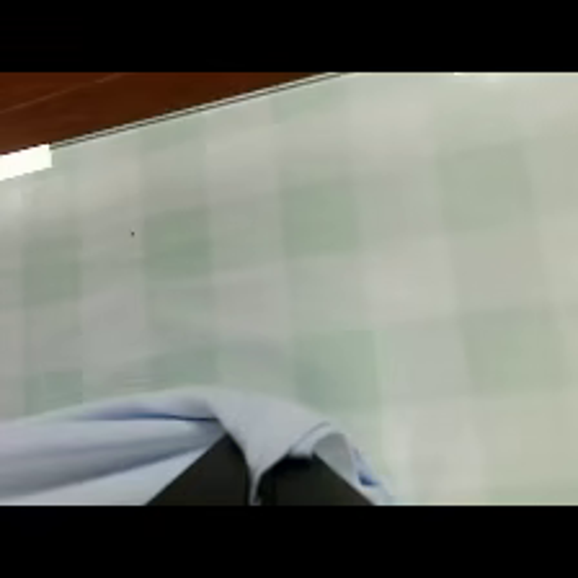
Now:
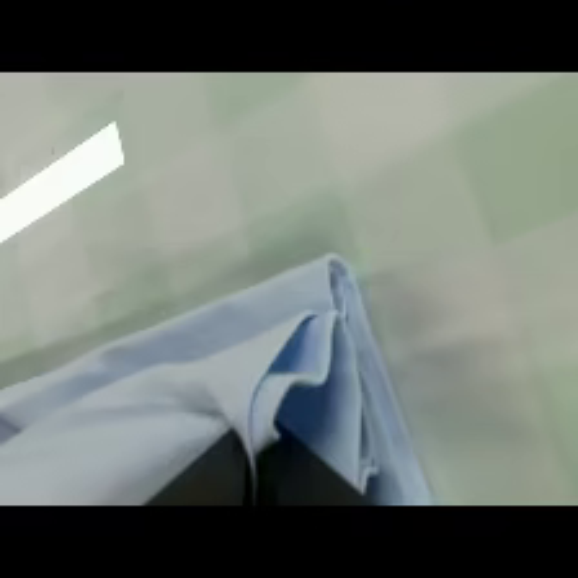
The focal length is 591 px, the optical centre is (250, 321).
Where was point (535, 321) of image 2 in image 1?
[484, 447]
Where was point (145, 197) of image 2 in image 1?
[211, 288]
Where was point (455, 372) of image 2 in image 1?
[427, 470]
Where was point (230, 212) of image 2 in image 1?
[281, 320]
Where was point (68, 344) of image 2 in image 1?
[115, 386]
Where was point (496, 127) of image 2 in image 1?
[481, 317]
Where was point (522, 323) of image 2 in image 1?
[476, 447]
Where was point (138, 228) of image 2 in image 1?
[200, 310]
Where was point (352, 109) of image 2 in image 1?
[388, 275]
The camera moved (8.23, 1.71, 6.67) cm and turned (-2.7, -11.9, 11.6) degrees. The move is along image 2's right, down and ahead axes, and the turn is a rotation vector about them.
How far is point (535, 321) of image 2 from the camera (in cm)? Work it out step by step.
In image 1: (484, 447)
Lens distortion: small
Without the rotation = (484, 447) rotated by (2.7, 11.9, -11.6) degrees = (659, 363)
Parallax in x = 659 − 535 = 124 px
Pixels from centre = 659 − 250 = 409 px
Depth = (focal length × move right − pixels from centre × move ahead) / parallax = (591 × 8.23 − 409 × 6.67) / 124 = (4863.93 − 2728.03) / 124 = 2135.9 / 124 = 17.2 cm
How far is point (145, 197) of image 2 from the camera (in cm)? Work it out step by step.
In image 1: (211, 288)
Lens distortion: small
Without the rotation = (211, 288) rotated by (2.7, 11.9, -11.6) degrees = (325, 256)
Parallax in x = 325 − 145 = 180 px
Pixels from centre = 325 − 250 = 75 px
Depth = (focal length × move right − pixels from centre × move ahead) / parallax = (591 × 8.23 − 75 × 6.67) / 180 = (4863.93 − 500.25) / 180 = 4363.68 / 180 = 24.2 cm
